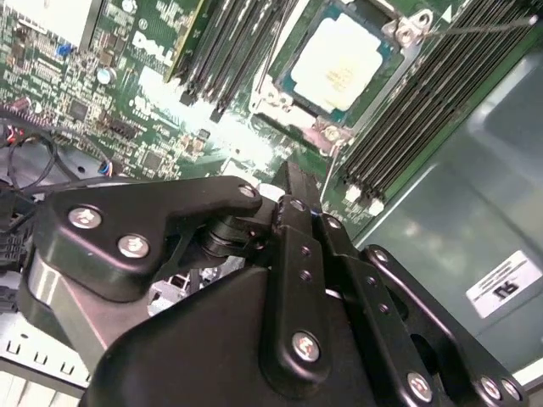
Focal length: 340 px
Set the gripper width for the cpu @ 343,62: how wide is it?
I'd say 1.7 inches.
